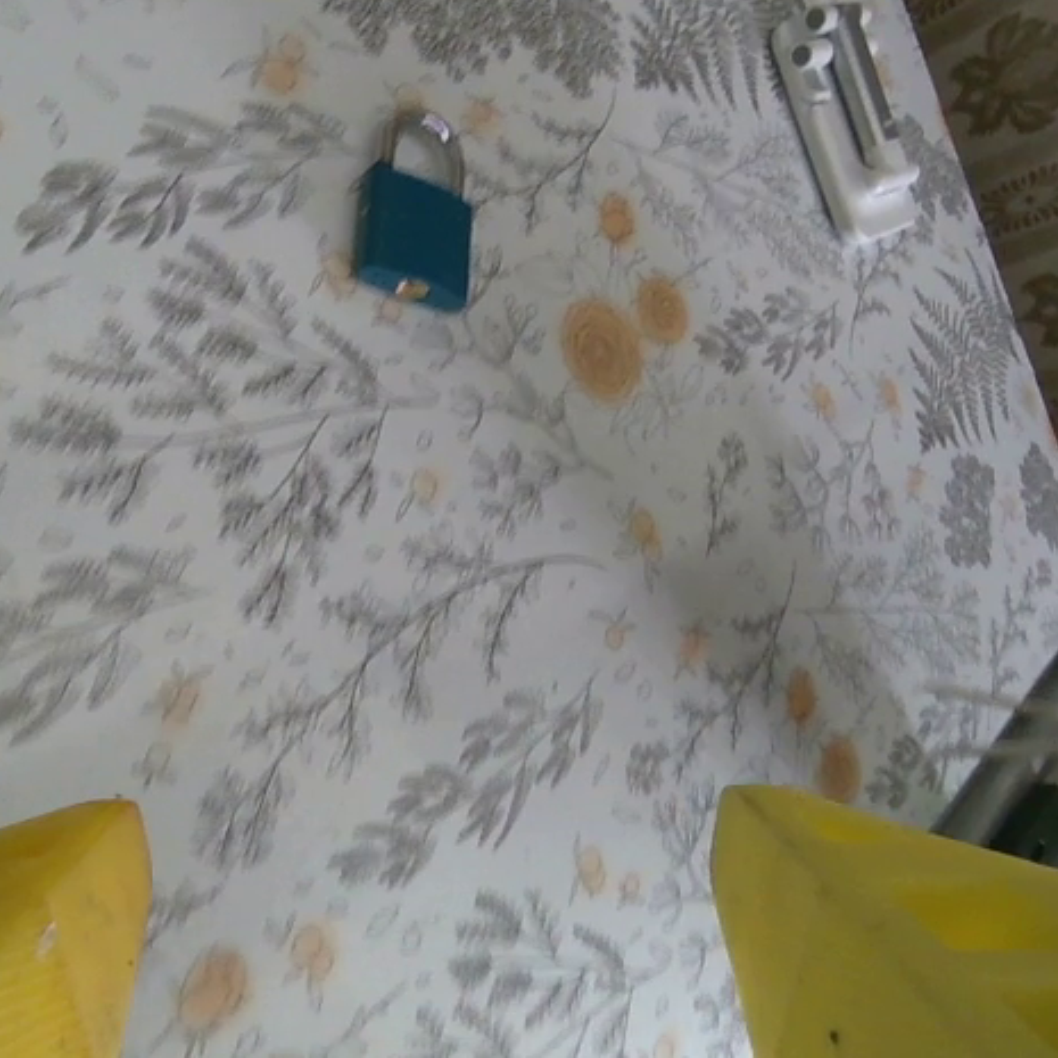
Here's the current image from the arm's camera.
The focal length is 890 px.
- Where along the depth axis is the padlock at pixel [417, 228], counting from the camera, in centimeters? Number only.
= 26.6
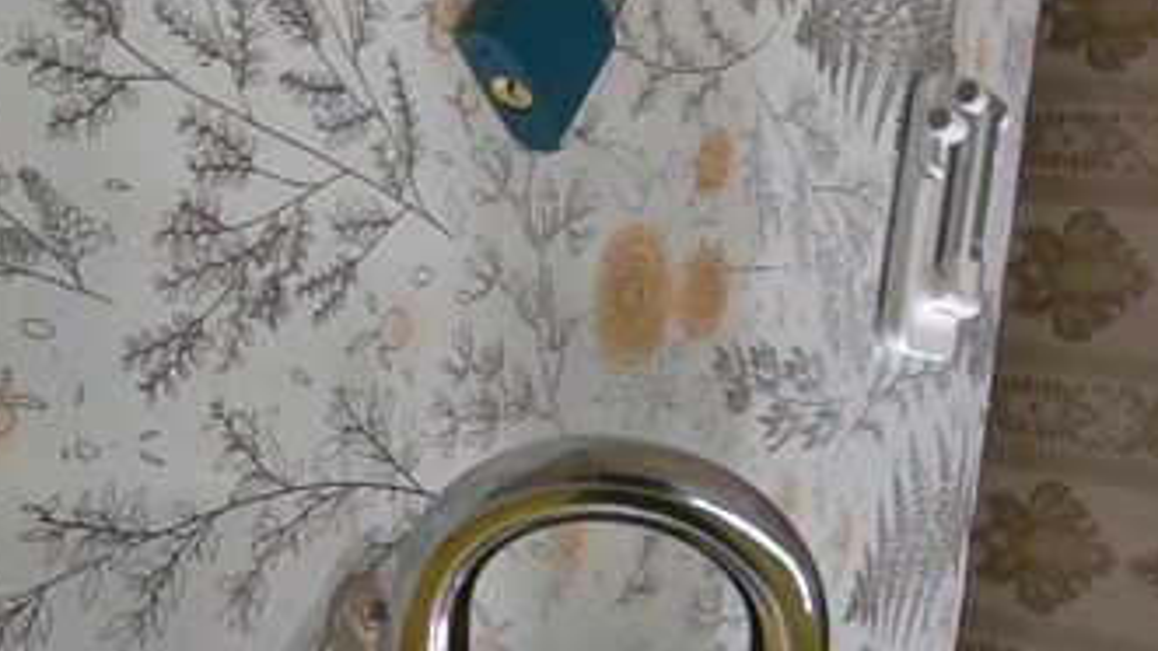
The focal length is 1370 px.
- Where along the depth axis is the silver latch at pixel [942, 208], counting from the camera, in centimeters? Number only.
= 54.0
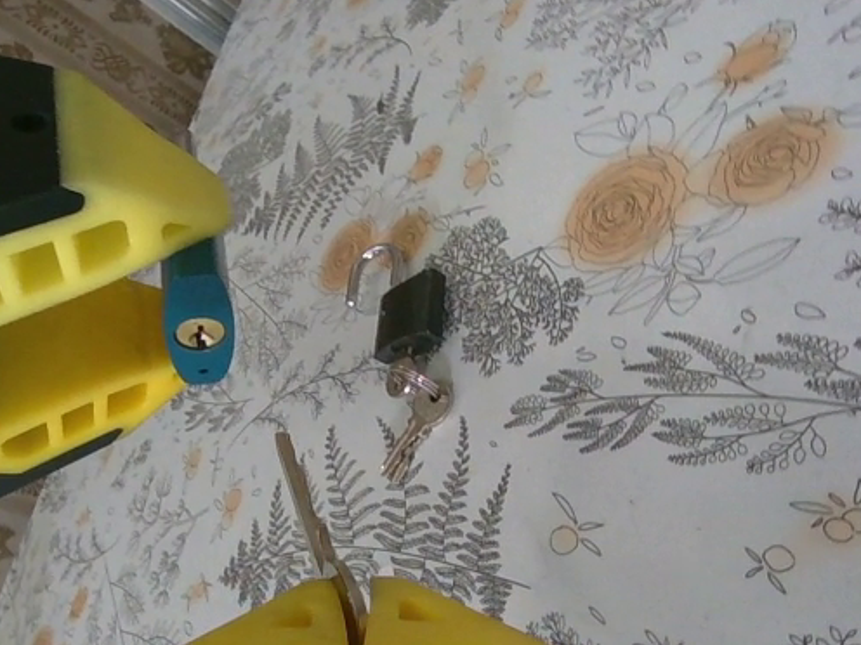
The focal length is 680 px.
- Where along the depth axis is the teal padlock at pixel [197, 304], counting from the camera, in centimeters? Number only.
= 13.8
